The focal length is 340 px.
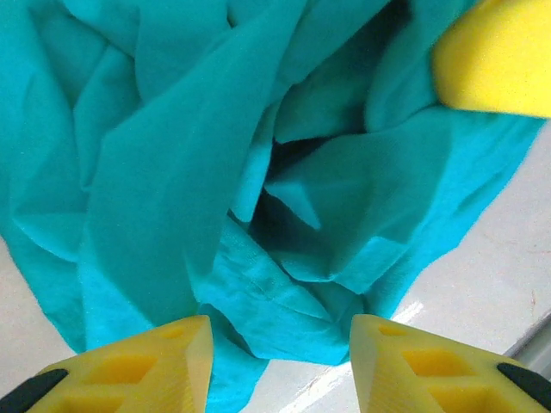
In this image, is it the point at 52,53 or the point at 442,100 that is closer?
the point at 442,100

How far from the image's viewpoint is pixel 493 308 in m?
0.255

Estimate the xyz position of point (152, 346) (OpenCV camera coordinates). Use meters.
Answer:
(-0.027, 0.031, 0.073)

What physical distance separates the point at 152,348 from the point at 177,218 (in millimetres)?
37

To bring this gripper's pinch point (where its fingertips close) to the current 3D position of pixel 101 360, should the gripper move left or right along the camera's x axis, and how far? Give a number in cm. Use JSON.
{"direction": "left", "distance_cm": 3.7}

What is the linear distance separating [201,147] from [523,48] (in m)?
0.073

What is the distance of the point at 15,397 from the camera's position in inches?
2.23

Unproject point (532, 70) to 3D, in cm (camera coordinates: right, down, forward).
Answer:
(4.8, -2.6, 6.3)

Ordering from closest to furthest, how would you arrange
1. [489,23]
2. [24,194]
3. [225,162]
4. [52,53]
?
1. [489,23]
2. [225,162]
3. [24,194]
4. [52,53]

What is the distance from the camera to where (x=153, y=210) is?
0.328ft

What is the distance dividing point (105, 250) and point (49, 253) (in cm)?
9.1

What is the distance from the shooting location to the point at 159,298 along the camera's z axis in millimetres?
105

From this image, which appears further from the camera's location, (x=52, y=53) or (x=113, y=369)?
(x=52, y=53)

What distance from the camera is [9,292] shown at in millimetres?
195

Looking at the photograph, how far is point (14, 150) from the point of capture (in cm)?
16.9

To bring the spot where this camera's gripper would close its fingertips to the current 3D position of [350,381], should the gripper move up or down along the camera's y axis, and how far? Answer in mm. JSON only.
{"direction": "down", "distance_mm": 81}

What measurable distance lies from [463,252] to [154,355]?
0.835ft

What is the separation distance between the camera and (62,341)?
19.5 cm

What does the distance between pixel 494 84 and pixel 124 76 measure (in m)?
0.185

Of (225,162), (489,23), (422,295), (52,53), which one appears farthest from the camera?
(422,295)

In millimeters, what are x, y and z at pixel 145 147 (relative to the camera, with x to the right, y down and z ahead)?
(-38, -17, 99)

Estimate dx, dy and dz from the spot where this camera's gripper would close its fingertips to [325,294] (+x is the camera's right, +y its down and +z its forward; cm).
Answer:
(1.6, -0.4, 2.5)

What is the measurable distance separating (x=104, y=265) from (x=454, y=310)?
0.241 metres

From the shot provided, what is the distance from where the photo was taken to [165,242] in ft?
0.332

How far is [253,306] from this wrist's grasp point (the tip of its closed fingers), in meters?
0.028

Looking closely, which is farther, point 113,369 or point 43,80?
point 43,80

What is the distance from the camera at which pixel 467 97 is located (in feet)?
0.228
